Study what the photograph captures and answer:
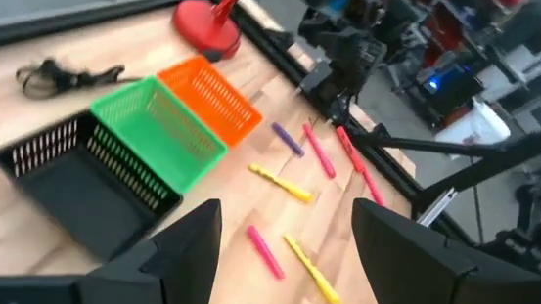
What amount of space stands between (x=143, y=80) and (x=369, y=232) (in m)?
0.41

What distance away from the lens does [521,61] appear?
338.3 centimetres

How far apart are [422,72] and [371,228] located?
14.011 feet

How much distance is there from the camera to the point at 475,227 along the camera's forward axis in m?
3.02

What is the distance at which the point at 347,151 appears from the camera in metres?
0.76

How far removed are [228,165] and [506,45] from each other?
13.323ft

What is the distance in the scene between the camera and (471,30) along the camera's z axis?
139.39 inches

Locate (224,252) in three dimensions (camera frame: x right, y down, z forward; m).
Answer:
(-0.063, 0.138, 0.427)

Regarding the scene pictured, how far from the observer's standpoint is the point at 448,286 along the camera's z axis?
0.200ft

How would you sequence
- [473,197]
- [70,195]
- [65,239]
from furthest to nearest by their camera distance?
1. [473,197]
2. [70,195]
3. [65,239]

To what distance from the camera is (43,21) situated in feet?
1.42

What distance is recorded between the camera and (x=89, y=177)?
371 millimetres

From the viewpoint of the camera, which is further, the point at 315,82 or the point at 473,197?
the point at 473,197

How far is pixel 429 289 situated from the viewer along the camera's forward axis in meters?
0.07

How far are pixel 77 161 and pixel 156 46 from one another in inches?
11.04

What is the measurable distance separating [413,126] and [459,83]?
0.75 metres

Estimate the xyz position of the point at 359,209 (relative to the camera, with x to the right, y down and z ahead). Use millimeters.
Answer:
(28, 19, 102)

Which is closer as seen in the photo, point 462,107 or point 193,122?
point 193,122

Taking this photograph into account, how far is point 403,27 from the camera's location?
0.57m

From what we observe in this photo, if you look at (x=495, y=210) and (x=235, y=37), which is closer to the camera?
(x=235, y=37)

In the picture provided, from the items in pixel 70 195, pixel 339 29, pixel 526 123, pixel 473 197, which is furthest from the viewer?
pixel 526 123

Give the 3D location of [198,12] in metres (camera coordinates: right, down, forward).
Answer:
(-0.150, -0.289, 0.654)

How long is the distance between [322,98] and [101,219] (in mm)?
567
